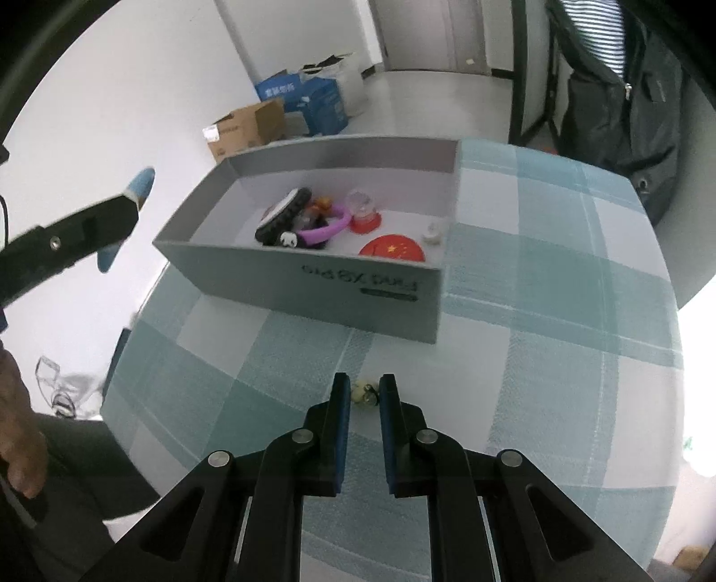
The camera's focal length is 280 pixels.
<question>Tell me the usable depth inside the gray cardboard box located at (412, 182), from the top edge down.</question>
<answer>Approx. 60 millimeters.</answer>
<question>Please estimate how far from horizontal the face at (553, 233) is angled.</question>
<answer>Approx. 0°.</answer>
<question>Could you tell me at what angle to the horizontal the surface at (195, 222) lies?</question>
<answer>Approx. 89°.</answer>
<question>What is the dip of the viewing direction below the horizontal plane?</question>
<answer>Approx. 55°.</answer>
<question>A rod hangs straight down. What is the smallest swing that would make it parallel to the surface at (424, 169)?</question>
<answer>Approx. 4°.</answer>
